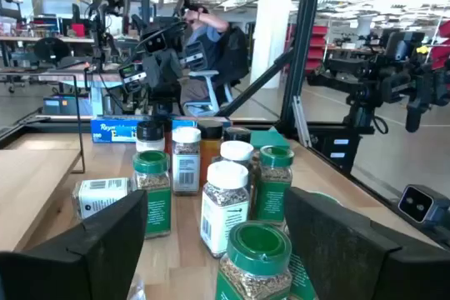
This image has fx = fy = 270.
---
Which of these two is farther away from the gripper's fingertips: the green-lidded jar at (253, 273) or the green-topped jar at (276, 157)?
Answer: The green-topped jar.
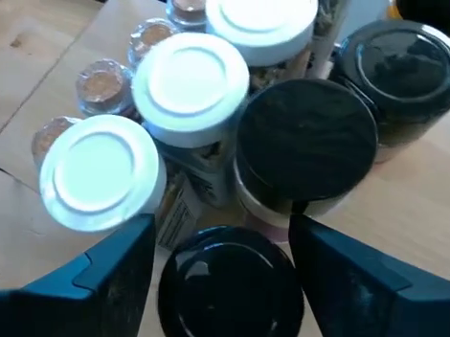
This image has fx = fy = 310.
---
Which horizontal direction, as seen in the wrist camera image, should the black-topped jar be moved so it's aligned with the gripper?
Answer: Left.
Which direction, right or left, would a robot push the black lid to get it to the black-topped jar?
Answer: Right.
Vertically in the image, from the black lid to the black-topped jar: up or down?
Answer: Up.
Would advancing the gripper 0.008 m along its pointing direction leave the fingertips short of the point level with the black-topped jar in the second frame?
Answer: Yep.
